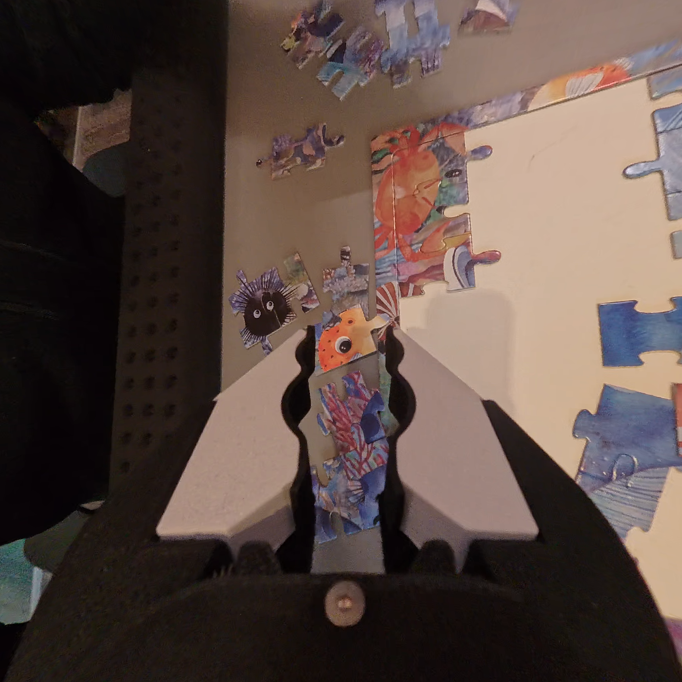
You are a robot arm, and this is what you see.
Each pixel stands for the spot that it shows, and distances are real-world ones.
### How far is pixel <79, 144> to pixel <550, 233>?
Roughly 2190 mm

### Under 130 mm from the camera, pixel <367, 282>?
Nope

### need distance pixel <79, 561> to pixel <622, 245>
Roughly 246 mm

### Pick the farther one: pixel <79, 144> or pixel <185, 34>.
Pixel <79, 144>

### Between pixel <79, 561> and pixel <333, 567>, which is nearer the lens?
Pixel <79, 561>

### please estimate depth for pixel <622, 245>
Roughly 184 mm

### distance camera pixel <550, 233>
Roughly 198 mm

